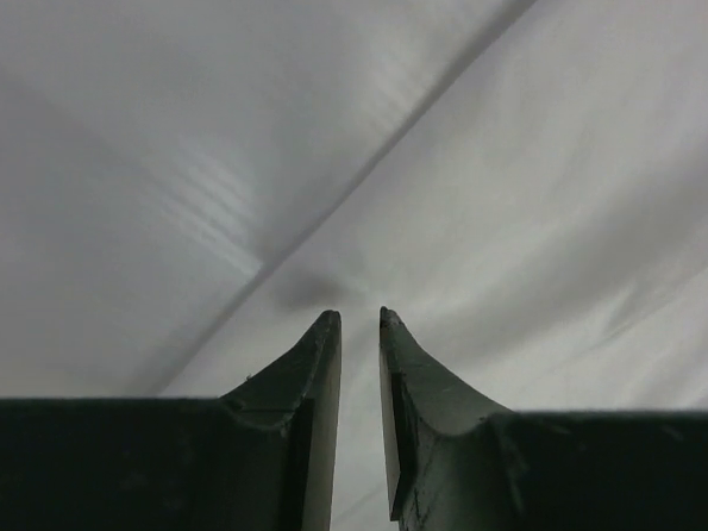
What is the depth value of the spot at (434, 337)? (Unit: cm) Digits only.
17.9
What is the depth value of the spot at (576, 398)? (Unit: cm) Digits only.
20.6
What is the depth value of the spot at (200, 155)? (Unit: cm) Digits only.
13.3
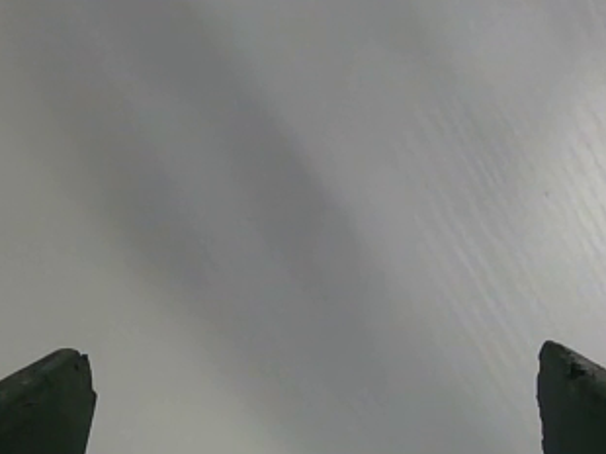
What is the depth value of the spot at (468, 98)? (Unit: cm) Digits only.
22.0
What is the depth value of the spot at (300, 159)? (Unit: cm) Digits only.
23.5
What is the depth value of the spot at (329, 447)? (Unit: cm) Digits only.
26.9
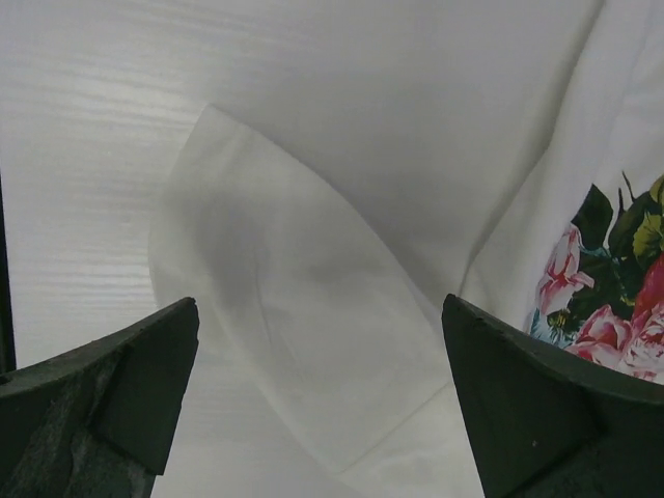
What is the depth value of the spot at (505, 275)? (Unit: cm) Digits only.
21.8
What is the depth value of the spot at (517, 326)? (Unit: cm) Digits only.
22.8
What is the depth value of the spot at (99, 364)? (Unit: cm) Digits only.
8.4
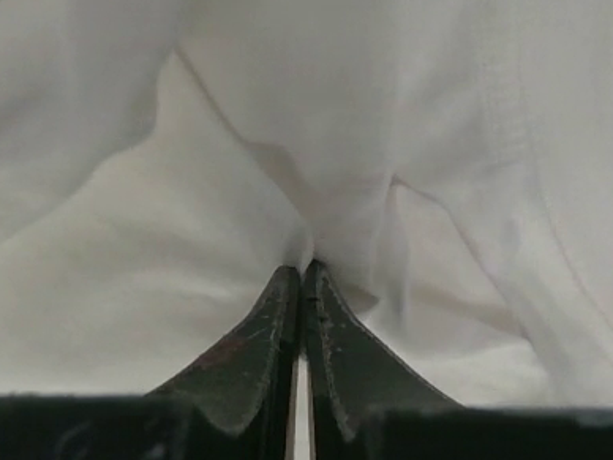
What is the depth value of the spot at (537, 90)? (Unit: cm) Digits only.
12.9
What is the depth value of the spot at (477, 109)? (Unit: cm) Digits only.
13.3
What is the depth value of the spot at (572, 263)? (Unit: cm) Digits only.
16.2
